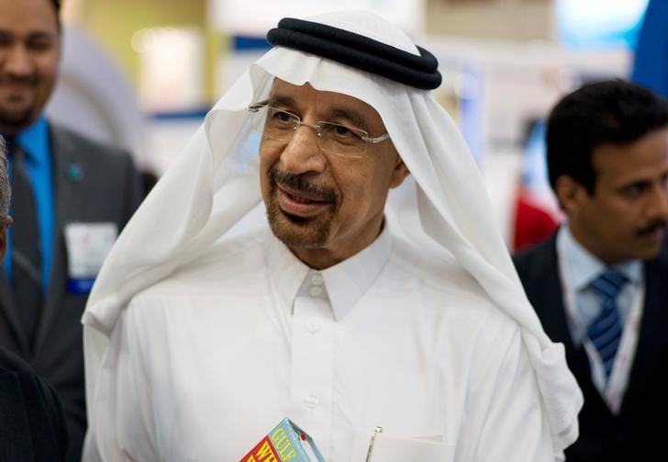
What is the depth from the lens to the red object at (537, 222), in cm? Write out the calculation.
Edge pixels: (520, 191), (520, 251)
True size across the line of sight ≈ 33.6 cm
Apparent size = 251 - 191 = 60 px
Focal length ≈ 1920 px
Distance from the camera = focal length × true size / apparent size = 1920 × 33.6 / 60 = 1075.2 cm
